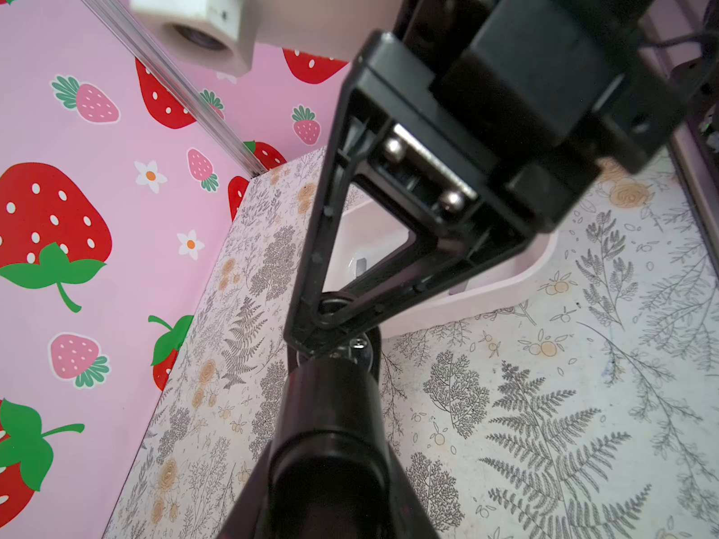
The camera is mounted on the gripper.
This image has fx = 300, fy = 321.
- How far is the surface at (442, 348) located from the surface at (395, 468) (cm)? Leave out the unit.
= 25.8
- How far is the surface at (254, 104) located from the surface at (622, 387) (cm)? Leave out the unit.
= 75.6
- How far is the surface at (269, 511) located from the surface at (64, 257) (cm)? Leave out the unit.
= 61.5
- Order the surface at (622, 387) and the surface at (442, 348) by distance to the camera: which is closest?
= surface at (622, 387)
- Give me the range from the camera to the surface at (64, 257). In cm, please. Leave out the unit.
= 45.3
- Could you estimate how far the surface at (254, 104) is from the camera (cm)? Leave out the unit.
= 68.1
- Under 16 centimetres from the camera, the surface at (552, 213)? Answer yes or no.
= yes
